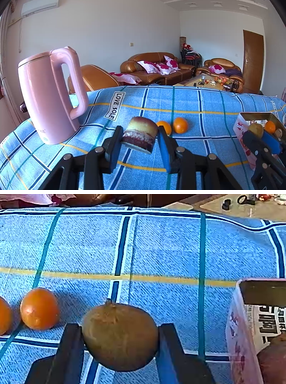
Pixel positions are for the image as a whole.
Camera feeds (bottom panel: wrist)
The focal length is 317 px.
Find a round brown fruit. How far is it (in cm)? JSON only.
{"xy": [119, 334], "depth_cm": 10.8}
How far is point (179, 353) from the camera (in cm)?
9.5
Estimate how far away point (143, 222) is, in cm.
32.1
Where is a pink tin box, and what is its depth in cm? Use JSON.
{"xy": [238, 343], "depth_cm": 19.6}
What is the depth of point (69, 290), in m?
0.29
